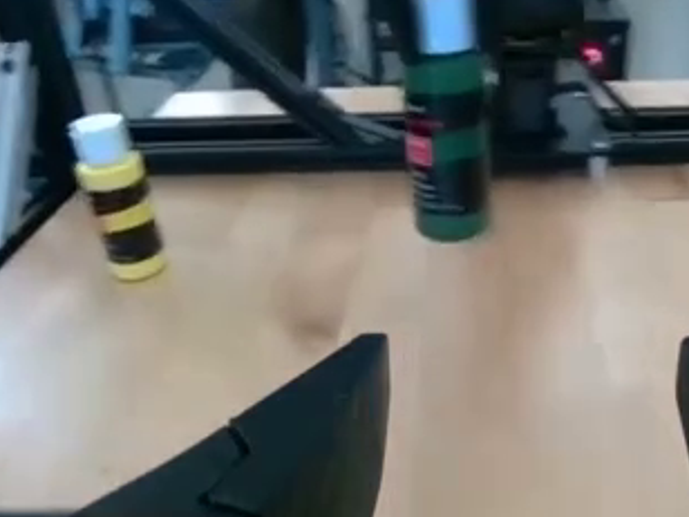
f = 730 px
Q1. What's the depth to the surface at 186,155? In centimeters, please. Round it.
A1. 60 centimeters or so.

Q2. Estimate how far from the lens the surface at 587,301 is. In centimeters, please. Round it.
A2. It's about 40 centimeters away.

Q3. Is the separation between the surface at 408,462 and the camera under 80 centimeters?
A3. Yep

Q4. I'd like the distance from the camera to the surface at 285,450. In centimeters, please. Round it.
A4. I'd say 7 centimeters.

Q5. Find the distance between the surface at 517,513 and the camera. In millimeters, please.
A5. It's about 293 millimeters away.

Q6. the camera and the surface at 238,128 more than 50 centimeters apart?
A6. Yep

